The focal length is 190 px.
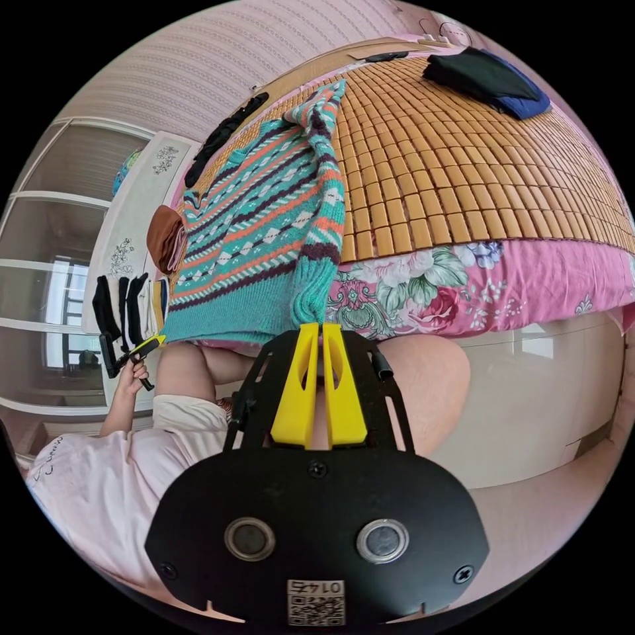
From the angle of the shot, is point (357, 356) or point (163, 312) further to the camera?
point (163, 312)

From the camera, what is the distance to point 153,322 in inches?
24.09

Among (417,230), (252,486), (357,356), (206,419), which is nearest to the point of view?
(252,486)

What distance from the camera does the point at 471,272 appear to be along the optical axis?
0.151m

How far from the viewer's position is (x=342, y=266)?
23.6 centimetres

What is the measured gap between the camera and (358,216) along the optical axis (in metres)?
0.219

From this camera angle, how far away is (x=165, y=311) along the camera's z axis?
665 millimetres

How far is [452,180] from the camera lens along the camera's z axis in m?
0.150

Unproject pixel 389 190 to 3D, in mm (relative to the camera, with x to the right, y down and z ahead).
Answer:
(97, -174, 195)

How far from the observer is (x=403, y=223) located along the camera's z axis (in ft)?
0.619

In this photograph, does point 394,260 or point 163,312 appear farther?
point 163,312

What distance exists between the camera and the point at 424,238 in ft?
0.576

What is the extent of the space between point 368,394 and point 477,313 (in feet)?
0.600

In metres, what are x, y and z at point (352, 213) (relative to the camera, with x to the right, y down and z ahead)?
(0.050, -0.149, 0.225)

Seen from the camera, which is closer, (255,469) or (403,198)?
(255,469)

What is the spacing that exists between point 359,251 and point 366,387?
18.8 centimetres

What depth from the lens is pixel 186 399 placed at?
0.381 metres

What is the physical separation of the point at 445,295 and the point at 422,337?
2.28 inches

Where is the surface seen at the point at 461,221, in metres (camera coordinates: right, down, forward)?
(0.163, -0.113, 0.150)

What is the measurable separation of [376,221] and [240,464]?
0.256 m

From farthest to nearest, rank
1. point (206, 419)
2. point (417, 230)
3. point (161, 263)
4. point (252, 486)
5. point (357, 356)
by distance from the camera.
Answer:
point (161, 263), point (206, 419), point (417, 230), point (357, 356), point (252, 486)

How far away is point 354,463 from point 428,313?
19.3 cm

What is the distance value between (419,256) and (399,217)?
0.178ft
